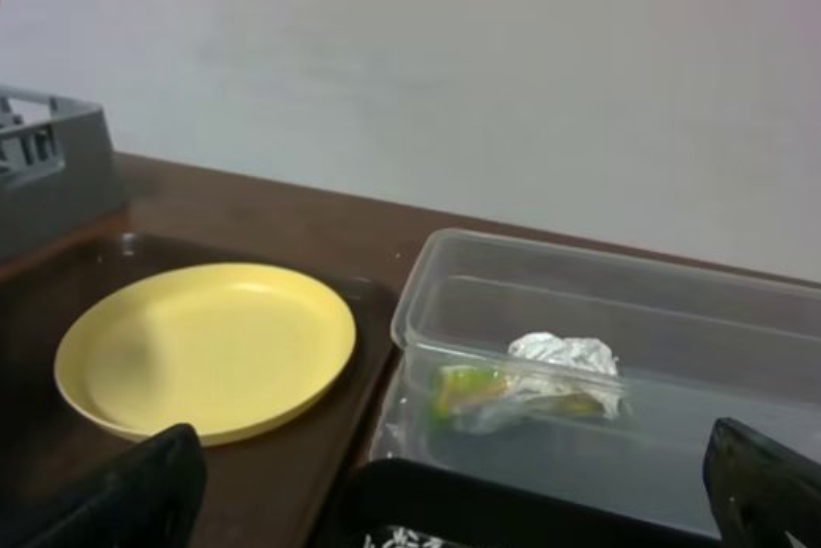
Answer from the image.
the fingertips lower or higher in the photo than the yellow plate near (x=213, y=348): lower
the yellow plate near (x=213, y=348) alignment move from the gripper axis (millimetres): 165 left / 121 down
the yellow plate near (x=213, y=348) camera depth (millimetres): 359
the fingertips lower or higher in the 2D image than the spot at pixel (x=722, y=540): higher
